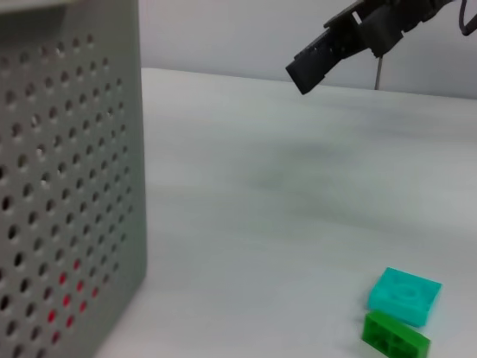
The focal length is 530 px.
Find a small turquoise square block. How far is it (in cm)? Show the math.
Location: (403, 296)
Edges: (375, 284), (432, 307)
Size in the image = sqrt((432 - 375)^2 + (307 - 284)^2) = 61 px
Actual size: about 3.1 cm
Depth = focal length * actual size / size in the image = 530 * 3.1 / 61 = 26.9 cm
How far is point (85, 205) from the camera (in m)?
0.211
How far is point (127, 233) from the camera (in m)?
0.253
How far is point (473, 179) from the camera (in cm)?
45.8
